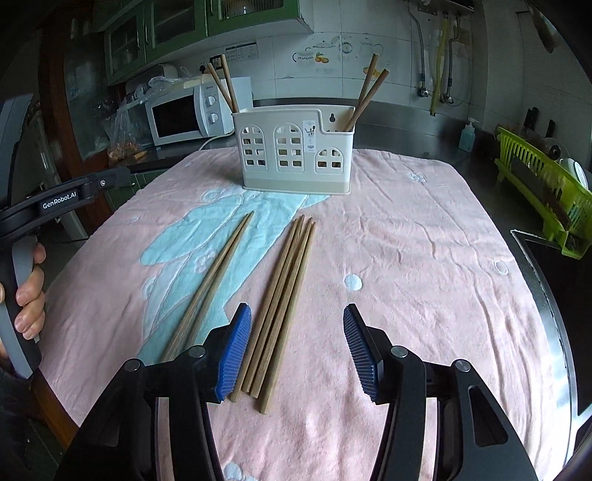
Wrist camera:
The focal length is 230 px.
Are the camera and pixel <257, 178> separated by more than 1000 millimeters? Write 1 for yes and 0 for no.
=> 0
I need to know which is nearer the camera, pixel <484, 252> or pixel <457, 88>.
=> Pixel <484, 252>
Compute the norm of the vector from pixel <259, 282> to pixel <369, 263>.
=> 126 millimeters
